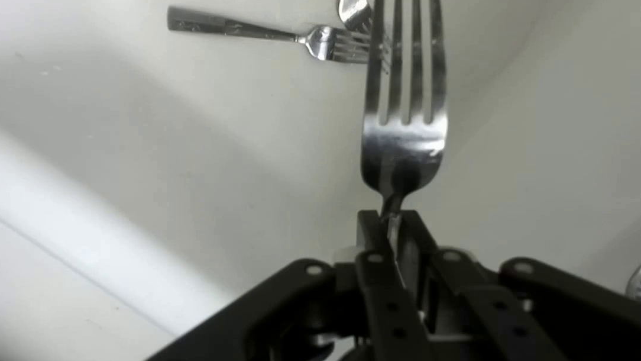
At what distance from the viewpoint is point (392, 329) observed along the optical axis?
0.293 feet

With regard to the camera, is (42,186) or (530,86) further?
(530,86)

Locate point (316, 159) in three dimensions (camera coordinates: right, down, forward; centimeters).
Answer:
(-0.4, -1.9, 40.5)

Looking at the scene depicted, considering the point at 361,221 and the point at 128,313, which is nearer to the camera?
the point at 361,221

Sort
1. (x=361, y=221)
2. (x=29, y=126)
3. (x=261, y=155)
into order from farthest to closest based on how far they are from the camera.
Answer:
(x=261, y=155) > (x=29, y=126) > (x=361, y=221)

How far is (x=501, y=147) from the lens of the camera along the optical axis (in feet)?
1.138

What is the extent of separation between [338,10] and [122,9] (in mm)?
185

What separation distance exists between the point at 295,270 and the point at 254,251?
0.609ft

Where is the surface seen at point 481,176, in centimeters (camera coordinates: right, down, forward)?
(12.7, -0.3, 34.6)

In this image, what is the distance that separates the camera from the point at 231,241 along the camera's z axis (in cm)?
29.0

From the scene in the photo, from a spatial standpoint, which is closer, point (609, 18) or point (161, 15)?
point (609, 18)

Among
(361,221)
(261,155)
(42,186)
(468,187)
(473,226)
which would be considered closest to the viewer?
(361,221)

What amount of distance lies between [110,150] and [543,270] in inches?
10.13

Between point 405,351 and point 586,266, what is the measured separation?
0.208 m

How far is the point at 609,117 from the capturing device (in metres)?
0.277

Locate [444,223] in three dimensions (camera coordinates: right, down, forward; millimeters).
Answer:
(100, 35, 352)

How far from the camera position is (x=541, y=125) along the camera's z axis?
325 millimetres

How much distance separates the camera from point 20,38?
11.36 inches

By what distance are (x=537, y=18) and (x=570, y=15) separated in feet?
0.079

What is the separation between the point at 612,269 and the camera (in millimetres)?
238

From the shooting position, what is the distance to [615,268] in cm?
23.8

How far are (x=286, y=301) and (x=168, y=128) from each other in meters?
0.275

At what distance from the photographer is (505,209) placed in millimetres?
307
